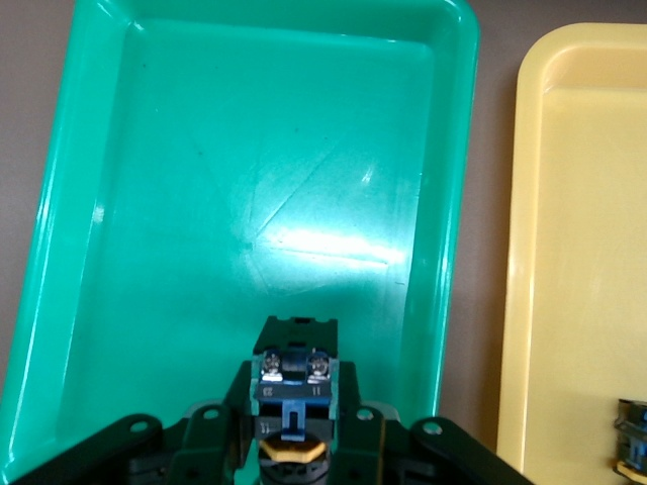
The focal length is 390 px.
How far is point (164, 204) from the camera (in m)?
0.255
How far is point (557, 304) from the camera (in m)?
0.236
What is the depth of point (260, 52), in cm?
26.0
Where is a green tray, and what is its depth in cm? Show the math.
Pixel: (202, 202)
Edges: (31, 242), (455, 242)
Span in the image = 455 − 31 = 424 px
Actual span ≈ 25.1 cm
Distance from the camera = focal length × actual span ÷ span in the image = 390 × 25.1 ÷ 424 = 23.1 cm
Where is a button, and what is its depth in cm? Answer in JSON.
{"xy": [291, 367], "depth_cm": 13.1}
